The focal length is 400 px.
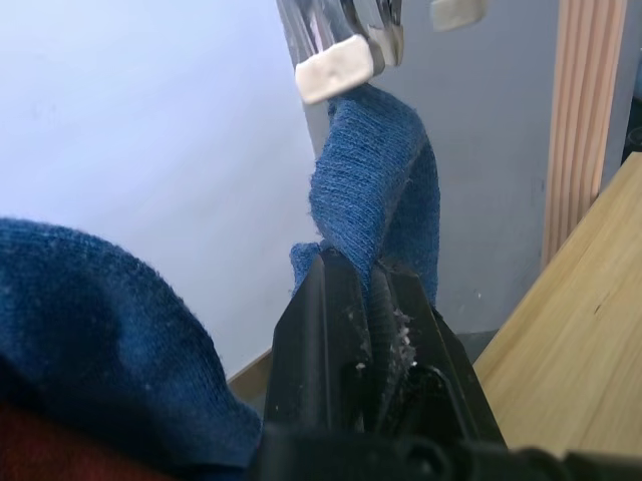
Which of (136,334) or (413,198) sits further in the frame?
(413,198)

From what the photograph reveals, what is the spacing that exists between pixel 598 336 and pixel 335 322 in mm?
308

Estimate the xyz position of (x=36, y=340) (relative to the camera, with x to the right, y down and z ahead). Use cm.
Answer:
(-5.3, 1.9, 7.3)

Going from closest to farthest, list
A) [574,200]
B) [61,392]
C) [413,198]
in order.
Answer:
[61,392] → [413,198] → [574,200]

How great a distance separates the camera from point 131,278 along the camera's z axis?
78mm

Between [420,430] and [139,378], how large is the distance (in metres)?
0.059

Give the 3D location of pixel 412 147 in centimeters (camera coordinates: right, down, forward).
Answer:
(2.4, -2.4, 10.2)

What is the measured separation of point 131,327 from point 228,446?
0.144ft

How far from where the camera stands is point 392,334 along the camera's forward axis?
0.224 feet

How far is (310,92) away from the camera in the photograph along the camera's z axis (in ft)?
0.336

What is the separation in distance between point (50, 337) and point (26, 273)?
0.014 meters

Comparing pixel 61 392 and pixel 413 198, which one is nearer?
pixel 61 392

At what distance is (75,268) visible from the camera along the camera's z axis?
0.236 feet

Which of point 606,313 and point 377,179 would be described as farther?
point 606,313

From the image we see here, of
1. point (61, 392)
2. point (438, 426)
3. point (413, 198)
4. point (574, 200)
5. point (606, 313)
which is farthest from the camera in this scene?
point (574, 200)

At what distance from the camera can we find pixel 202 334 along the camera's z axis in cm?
9.2

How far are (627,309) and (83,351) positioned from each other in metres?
0.360

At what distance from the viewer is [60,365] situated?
0.078 meters

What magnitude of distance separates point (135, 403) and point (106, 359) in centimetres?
1.4

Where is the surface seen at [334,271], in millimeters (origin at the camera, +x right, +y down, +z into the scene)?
(3, 6, 79)

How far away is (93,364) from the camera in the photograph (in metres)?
0.081

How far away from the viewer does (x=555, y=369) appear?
28.3 centimetres

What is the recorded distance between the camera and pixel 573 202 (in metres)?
0.492
